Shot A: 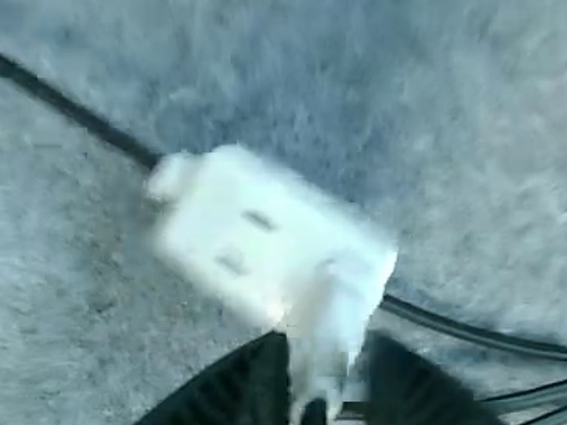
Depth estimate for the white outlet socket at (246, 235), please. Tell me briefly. Estimated at 16.2 cm.
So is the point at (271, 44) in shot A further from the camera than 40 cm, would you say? No.
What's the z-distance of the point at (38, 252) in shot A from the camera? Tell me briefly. 19.7 cm.
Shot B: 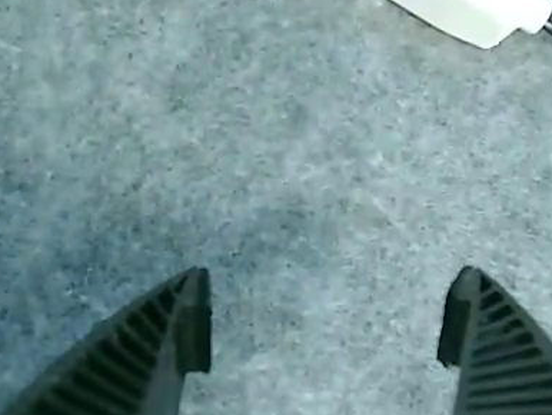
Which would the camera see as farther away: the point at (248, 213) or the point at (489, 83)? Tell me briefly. The point at (489, 83) sits farther back.
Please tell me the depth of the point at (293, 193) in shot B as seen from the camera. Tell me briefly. Roughly 17.3 cm.
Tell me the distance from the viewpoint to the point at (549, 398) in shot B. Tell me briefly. I'd estimate 9.7 cm.
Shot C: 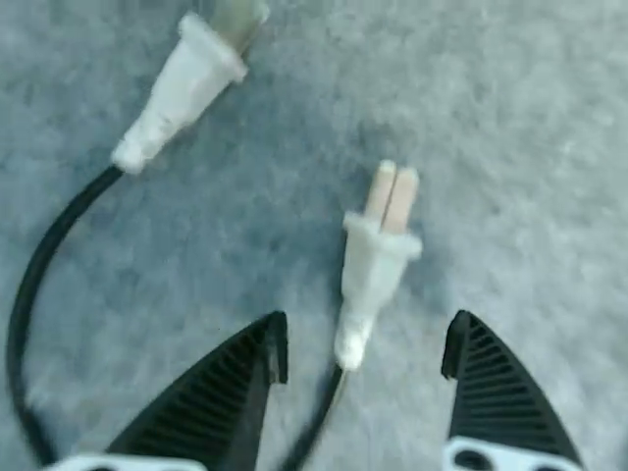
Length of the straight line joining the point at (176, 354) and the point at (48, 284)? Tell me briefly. About 4.4 cm, straight-line.
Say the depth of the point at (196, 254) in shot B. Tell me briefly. The depth is 16.3 cm.
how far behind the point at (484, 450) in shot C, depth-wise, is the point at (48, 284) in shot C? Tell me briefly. 6.1 cm farther.
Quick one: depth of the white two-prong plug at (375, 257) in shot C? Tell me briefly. Close to 12.3 cm.
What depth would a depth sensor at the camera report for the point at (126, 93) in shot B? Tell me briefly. It's roughly 17.2 cm from the lens.
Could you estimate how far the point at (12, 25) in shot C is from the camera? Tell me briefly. 12.6 cm or so.
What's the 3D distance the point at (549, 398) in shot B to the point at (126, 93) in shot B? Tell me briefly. Around 12.4 cm, point to point.
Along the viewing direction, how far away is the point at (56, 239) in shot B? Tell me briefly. It's 15.7 cm away.
